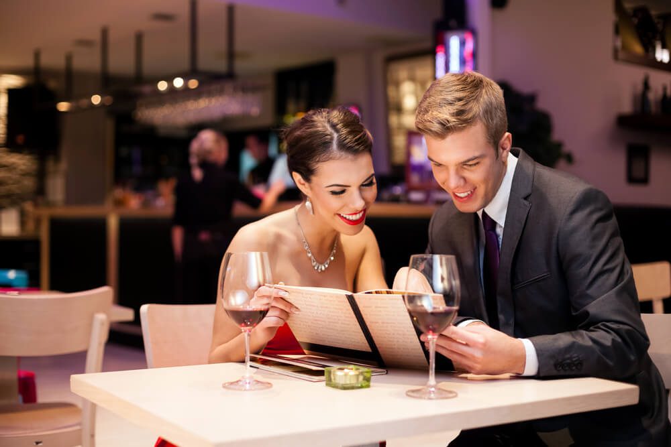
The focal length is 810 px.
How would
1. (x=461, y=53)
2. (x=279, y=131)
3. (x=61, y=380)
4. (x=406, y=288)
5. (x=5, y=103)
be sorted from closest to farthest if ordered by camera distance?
1. (x=406, y=288)
2. (x=279, y=131)
3. (x=61, y=380)
4. (x=461, y=53)
5. (x=5, y=103)

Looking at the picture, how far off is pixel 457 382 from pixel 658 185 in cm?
728

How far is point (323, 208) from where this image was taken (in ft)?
7.13

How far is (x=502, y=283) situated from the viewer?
1.82m

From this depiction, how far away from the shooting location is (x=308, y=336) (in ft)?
6.00

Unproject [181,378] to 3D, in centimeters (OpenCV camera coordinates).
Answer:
(-31, 31, 163)

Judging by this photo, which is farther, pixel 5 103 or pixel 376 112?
pixel 5 103

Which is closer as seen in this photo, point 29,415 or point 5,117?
point 29,415

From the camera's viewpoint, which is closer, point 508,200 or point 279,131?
point 508,200

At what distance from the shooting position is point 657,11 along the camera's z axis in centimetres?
548

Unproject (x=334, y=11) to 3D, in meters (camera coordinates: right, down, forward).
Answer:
(-0.01, -2.06, 7.91)

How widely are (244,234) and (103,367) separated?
4331mm

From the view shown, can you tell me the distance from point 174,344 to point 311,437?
44.6 inches

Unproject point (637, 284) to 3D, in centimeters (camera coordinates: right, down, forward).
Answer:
(112, 23, 302)

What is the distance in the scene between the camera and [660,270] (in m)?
3.17

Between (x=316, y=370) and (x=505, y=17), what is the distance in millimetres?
6168

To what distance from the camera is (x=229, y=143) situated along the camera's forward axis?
41.7ft

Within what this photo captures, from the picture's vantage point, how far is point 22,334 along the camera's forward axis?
8.21ft

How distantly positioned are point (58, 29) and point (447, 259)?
8.15 m

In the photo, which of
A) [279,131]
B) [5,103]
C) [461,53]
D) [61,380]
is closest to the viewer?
[279,131]

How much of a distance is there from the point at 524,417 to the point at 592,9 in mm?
6738

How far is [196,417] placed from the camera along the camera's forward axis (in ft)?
4.15

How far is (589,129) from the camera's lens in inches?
300
